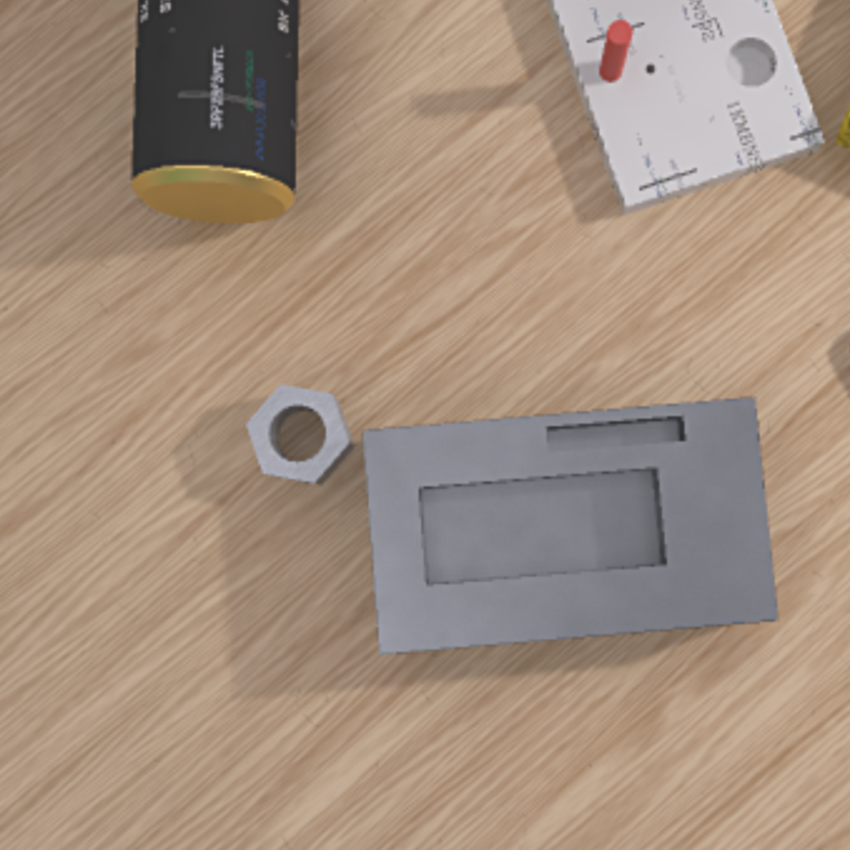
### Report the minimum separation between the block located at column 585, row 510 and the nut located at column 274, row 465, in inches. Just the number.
0.3

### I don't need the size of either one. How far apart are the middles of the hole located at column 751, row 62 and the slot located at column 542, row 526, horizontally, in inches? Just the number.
8.9

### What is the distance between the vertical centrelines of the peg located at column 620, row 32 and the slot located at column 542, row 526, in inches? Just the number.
8.0

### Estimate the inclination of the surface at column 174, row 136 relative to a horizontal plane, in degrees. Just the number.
14

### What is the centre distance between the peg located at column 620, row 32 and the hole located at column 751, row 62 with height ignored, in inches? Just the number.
2.5

